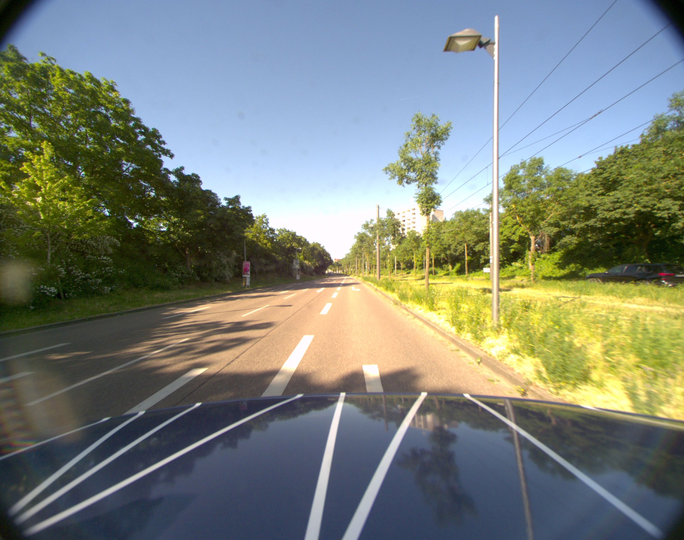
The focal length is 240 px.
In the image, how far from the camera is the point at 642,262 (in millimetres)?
22171

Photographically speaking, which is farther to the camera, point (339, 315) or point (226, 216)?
point (226, 216)

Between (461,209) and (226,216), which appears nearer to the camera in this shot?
(226,216)

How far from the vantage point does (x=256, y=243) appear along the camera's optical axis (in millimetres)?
32352

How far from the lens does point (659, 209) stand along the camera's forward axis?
1835 cm

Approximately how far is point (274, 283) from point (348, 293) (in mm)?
18314

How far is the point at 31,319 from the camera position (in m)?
9.11

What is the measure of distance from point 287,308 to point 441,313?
7027mm

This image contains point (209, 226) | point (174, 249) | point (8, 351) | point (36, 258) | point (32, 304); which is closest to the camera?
point (8, 351)

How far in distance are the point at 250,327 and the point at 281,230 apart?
126 feet

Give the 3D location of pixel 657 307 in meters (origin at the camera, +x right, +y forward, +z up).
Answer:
(10.64, 8.14, -1.16)

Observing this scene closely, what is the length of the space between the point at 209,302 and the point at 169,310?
9.54 ft

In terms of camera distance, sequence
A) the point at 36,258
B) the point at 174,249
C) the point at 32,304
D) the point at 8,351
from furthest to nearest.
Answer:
the point at 174,249 > the point at 36,258 > the point at 32,304 > the point at 8,351

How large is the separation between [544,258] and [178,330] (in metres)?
44.9

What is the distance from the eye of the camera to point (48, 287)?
1024cm

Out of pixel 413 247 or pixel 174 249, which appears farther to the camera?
pixel 413 247

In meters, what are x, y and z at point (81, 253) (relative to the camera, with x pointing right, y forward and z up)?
(-15.68, 14.39, 1.14)

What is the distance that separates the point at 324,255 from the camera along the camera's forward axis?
77.3 meters

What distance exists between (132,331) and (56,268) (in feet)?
25.1

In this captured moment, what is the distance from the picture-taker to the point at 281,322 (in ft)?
27.1

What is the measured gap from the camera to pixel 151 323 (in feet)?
29.7

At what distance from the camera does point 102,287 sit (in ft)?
44.6

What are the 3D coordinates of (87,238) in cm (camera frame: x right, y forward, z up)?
(-1317, 1235, 174)
